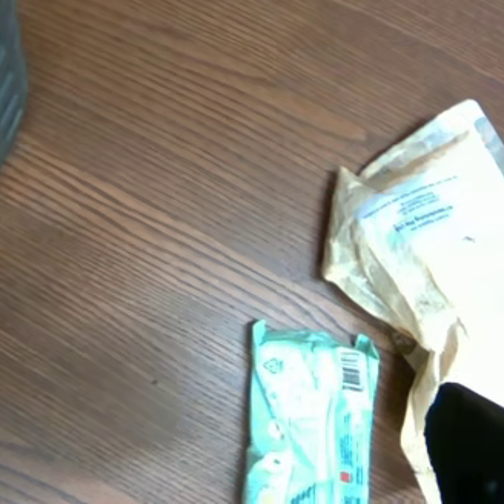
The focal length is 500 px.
### Tell me: which way should the gripper move sideways to avoid the teal packet, left or right?
left

### Moving forward 0.093 m, would the gripper's fingertips go farther than the teal packet? Reply YES or NO.
NO

